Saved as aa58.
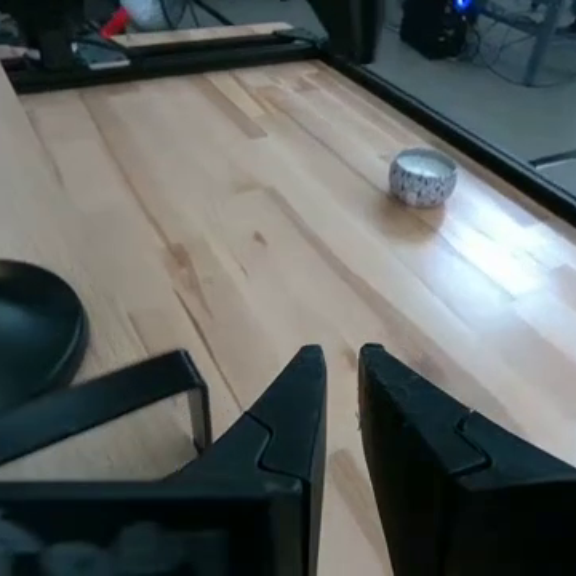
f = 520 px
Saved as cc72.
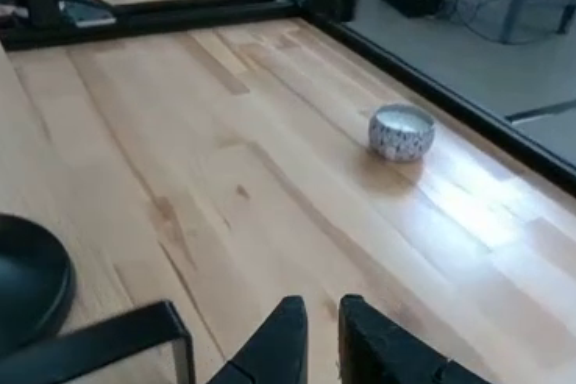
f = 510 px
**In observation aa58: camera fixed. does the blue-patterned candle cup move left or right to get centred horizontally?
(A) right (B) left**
B

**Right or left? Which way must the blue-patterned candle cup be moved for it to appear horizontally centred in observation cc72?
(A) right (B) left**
B

